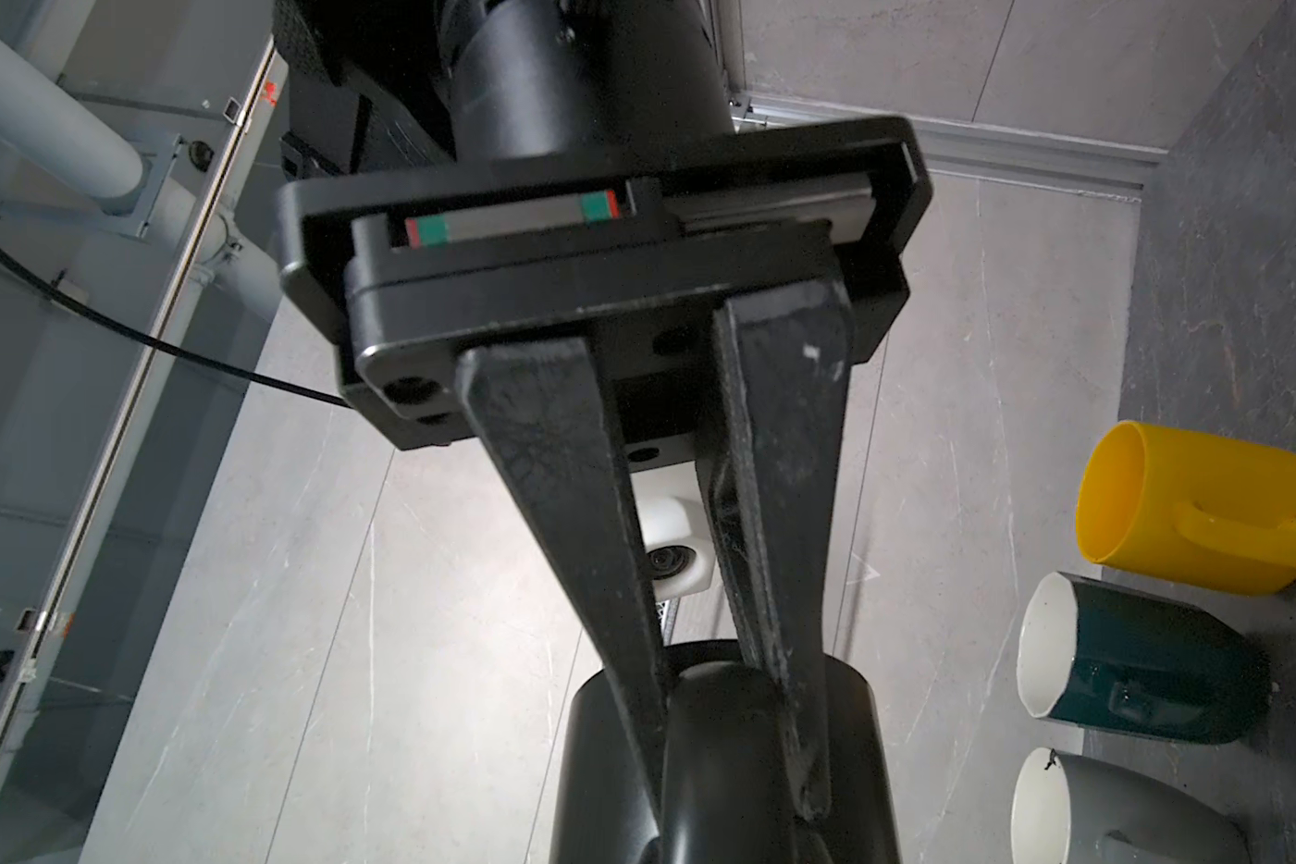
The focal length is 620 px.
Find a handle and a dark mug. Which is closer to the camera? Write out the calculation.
Handle: pixel (1289, 543), depth: about 28.9 cm
Dark mug: pixel (1129, 662), depth: about 33.8 cm
Compare the depths: 28.9 < 33.8
Closer: handle
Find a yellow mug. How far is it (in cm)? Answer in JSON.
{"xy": [1196, 509], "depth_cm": 30.9}
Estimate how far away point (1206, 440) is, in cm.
34.0
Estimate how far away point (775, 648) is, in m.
0.096
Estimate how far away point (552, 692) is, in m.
0.622
